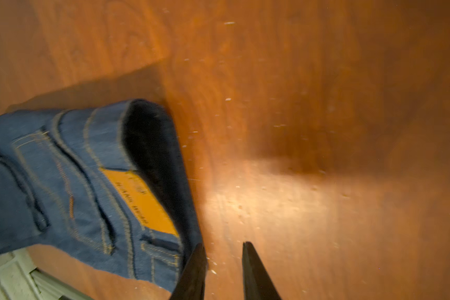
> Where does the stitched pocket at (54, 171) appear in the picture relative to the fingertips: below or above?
Above.
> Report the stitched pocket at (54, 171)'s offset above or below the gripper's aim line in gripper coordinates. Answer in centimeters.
3.5 centimeters down.
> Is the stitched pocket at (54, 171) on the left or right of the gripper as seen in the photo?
Left.
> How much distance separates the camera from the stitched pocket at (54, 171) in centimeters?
About 22.9 centimeters.
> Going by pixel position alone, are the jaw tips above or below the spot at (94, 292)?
Above.
